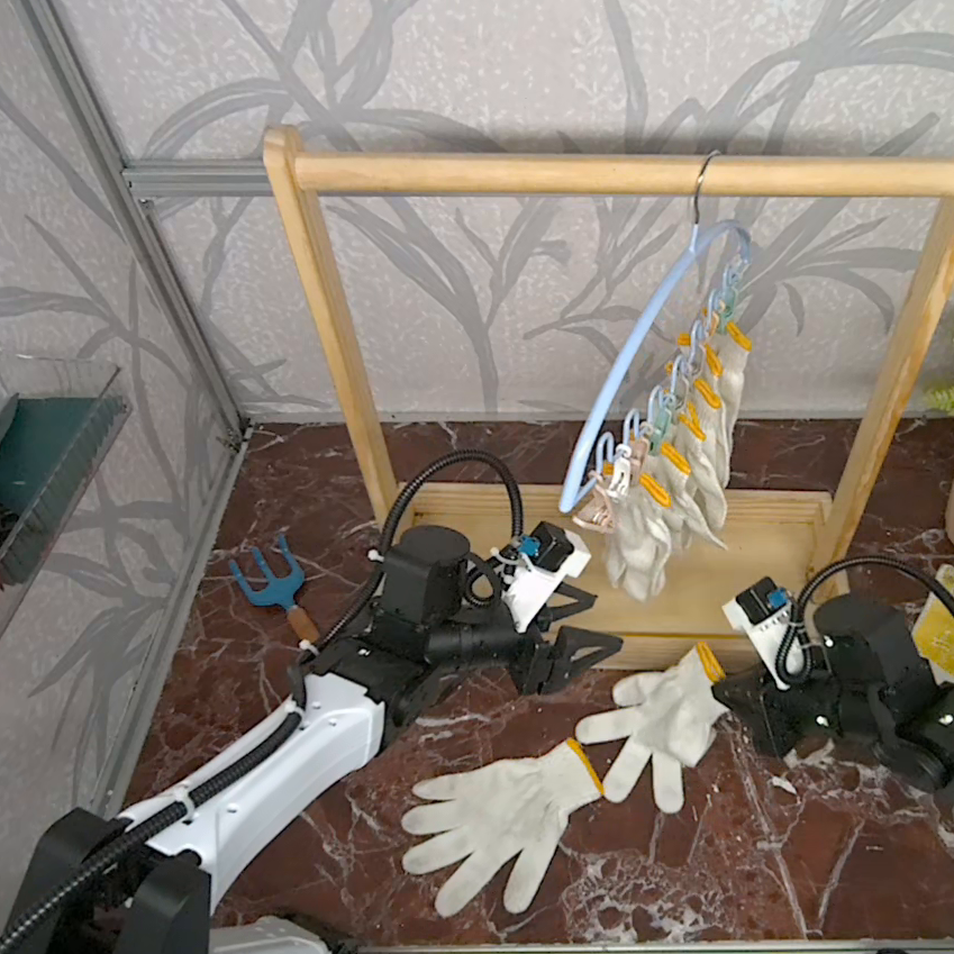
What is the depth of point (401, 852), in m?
0.84
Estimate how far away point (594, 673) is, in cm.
96.6
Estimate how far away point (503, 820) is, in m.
0.85
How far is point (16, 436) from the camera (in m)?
0.76
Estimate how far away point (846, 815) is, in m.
0.86
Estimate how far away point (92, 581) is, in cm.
94.2
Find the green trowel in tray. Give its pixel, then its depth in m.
(35, 453), 0.771 m
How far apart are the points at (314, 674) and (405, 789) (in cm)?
33.9
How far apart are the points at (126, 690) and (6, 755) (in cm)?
19.7
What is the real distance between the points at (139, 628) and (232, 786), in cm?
64.9
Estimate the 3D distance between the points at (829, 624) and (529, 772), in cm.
40.1
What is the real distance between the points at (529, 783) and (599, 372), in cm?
59.4
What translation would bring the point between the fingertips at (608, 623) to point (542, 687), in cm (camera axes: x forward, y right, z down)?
-5.4, -6.0, 4.8
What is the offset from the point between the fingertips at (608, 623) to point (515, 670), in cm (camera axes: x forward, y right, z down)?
-5.3, -8.3, 3.3
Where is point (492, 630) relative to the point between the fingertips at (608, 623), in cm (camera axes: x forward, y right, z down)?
-7.8, -10.0, -0.6
